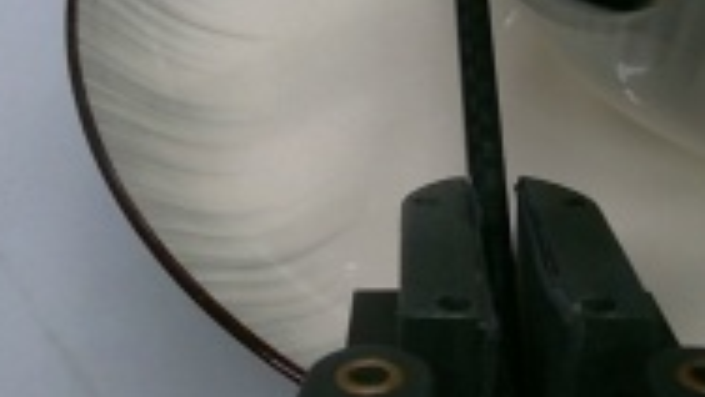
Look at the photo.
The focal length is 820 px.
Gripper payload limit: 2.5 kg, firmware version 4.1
Judge whether the surface at (305,305) lies more than 0.2 meters away from the camera. Yes or no?
no
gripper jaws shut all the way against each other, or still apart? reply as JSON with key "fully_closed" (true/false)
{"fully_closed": false}
i need the depth for the surface at (466,305)
Give it in metres. Leave out the unit.
0.075
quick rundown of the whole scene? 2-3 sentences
A black two-jaw gripper is at the bottom of the view, with a thin dark rod running up from between its jaws. Behind it is a large whitish round dish with a dark brown rim, on a pale bluish-grey surface. Part of another pale, shiny rounded object shows at the upper right.
Depth estimate for the plate near (234,88), please. Give it in metres. Leave out the unit.
0.147
Of the surface at (271,252) and the surface at (54,58), which is a longer way from the camera?
surface at (54,58)
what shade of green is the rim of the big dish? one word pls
Brown
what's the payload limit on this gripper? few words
2.5 kg
